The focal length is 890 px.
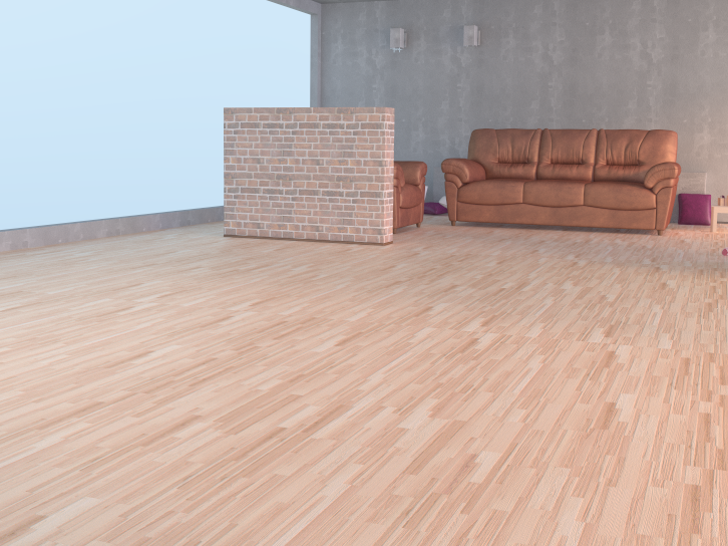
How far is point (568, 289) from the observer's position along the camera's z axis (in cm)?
483

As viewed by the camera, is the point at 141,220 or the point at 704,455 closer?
the point at 704,455

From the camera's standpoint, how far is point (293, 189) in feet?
23.2

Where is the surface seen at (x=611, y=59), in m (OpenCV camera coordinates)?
(2.68, -2.31, 9.51)

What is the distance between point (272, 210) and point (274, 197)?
107mm

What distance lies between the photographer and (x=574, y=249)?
6749 millimetres

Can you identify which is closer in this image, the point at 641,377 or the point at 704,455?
the point at 704,455

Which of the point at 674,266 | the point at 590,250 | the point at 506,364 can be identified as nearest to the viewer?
the point at 506,364

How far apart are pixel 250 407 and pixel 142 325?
1.30m

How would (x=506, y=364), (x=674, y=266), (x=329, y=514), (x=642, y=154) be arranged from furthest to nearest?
(x=642, y=154), (x=674, y=266), (x=506, y=364), (x=329, y=514)

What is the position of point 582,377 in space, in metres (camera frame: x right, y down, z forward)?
(0.73, 0.35, 2.98)

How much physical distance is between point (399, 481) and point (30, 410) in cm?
116

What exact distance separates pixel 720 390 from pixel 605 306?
1.50m

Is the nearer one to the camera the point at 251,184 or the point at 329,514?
the point at 329,514

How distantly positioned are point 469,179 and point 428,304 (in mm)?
4367

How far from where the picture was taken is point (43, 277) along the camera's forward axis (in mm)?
5042

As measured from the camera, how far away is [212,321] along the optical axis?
385 centimetres

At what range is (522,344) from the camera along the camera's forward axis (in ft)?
11.4

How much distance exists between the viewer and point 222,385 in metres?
2.84

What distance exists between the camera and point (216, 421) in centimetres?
248

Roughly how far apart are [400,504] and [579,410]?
0.89 m

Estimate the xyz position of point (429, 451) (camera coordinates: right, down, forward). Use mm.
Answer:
(166, 447, 2257)

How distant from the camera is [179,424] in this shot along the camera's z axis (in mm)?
2453
